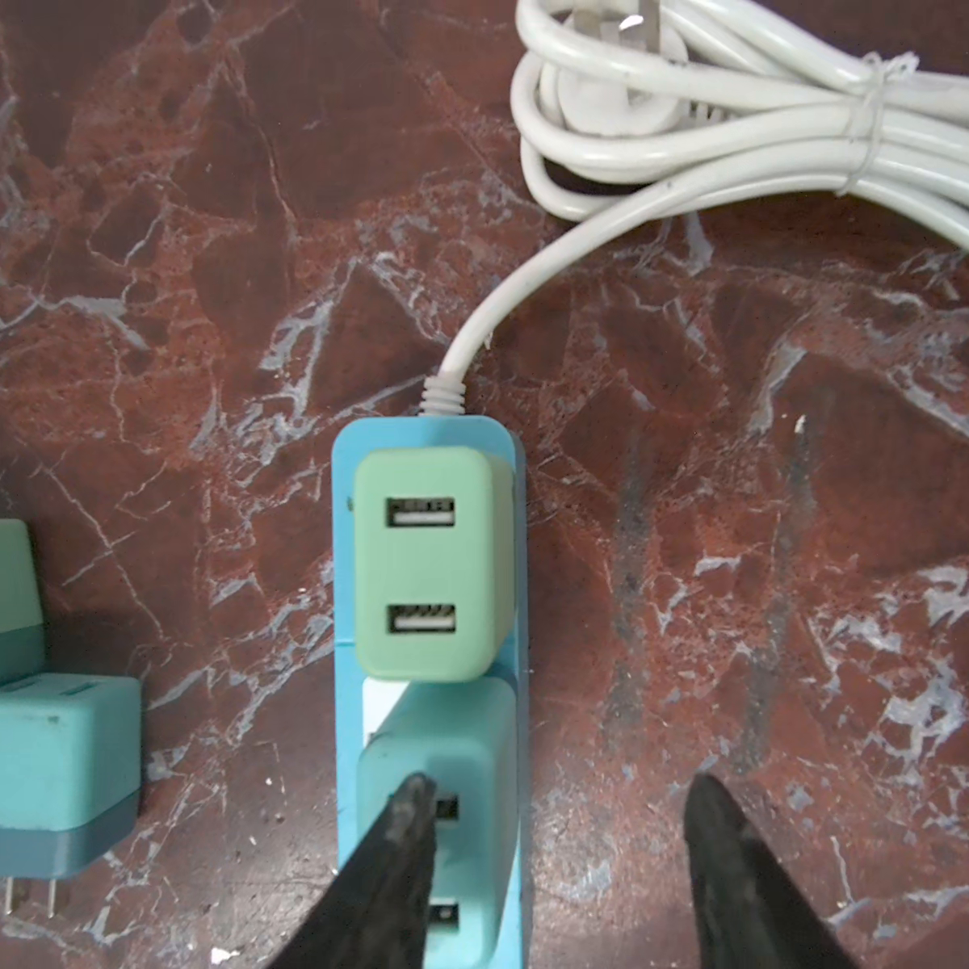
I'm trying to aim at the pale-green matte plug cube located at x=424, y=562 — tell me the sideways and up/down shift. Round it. 0.02 metres left / 0.03 metres up
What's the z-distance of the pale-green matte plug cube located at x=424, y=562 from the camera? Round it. 0.10 metres
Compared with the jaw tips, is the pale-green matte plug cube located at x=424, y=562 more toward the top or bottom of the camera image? top
